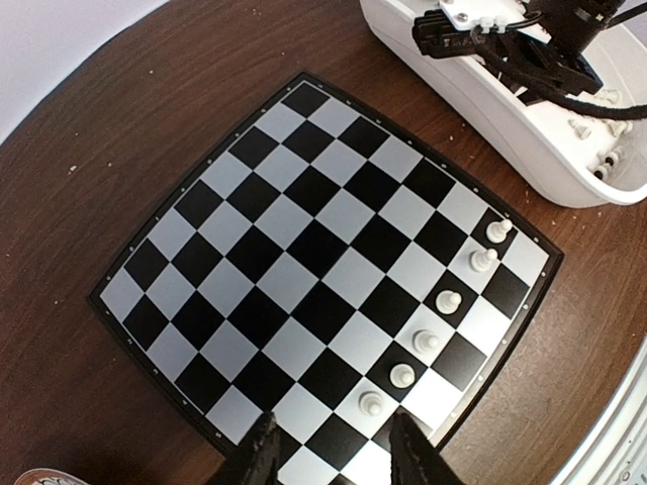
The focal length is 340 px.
> Fingertip proximity: the chequered black-and-white board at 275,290 or the white pawn at 481,260?
The chequered black-and-white board
